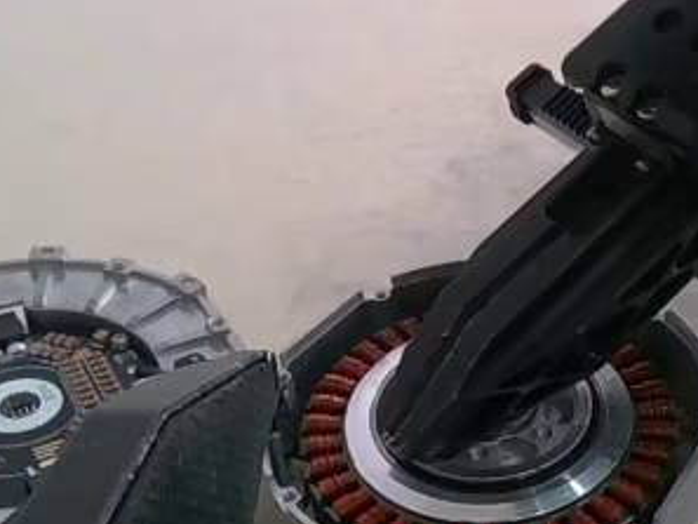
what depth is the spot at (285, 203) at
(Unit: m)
The depth is 0.305 m.
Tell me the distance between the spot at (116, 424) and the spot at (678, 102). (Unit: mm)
About 113 mm apart.
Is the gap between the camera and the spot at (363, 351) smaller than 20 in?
Yes
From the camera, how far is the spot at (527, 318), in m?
The camera is 0.170 m from the spot at (527, 318).
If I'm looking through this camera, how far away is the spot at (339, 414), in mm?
It's 188 mm away.
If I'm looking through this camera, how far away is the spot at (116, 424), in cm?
The camera is 8.0 cm from the spot at (116, 424).
